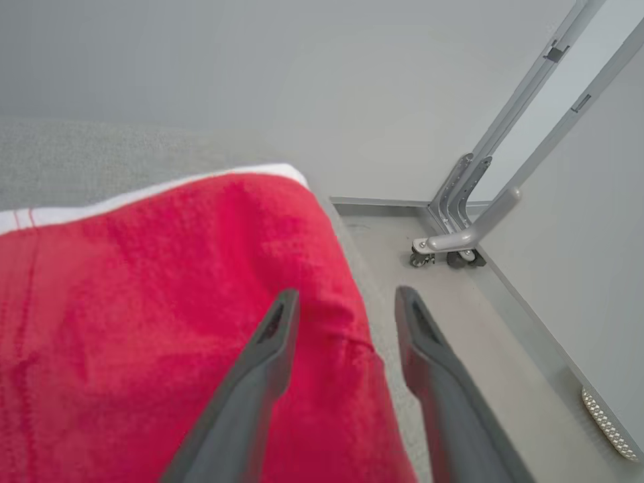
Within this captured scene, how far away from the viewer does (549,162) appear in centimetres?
43.7

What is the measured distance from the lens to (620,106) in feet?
1.323

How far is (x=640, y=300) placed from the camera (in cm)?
40.1

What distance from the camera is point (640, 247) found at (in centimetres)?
39.4

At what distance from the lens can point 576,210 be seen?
0.455 m

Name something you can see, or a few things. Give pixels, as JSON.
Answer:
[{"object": "garment", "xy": [148, 281]}]
